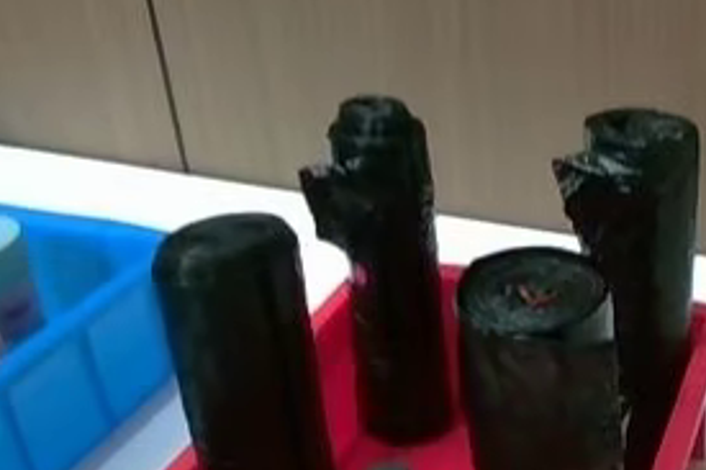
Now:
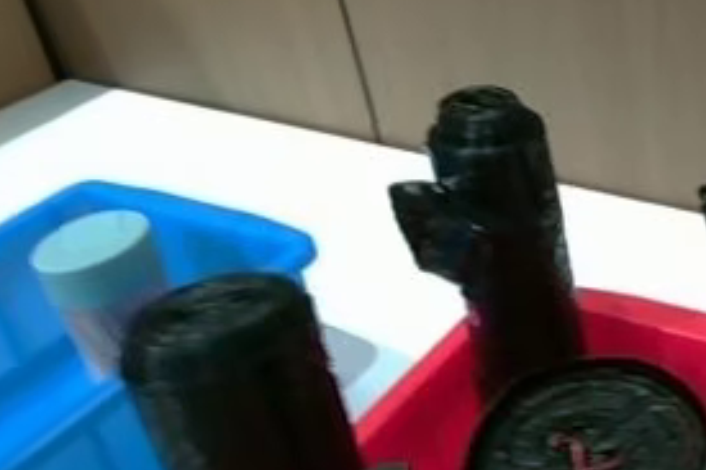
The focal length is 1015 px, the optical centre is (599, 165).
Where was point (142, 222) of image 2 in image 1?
[13, 225]
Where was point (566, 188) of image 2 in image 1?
hidden
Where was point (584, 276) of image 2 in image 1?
hidden
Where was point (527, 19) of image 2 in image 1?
[345, 58]
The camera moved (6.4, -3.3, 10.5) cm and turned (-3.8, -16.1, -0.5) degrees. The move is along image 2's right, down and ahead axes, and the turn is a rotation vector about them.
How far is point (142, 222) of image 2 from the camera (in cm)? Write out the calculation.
Same point in image 1: (13, 225)
Lens distortion: small
With the camera's turn undone = (13, 225) rotated by (3.8, 16.1, 0.5) degrees = (348, 151)
Shift in x = 348 - 142 = 206 px
Pixels from centre = 348 - 599 = -251 px
Depth = (focal length * move right - pixels from centre * move ahead) / shift = (1015 * 6.4 - (-251) * 10.5) / 206 = (6496 - (-2635.5)) / 206 = 9131.5 / 206 = 44.3 cm
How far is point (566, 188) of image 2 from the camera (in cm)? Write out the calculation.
Same point in image 1: hidden, so can't triangulate
Depth: about 61.1 cm
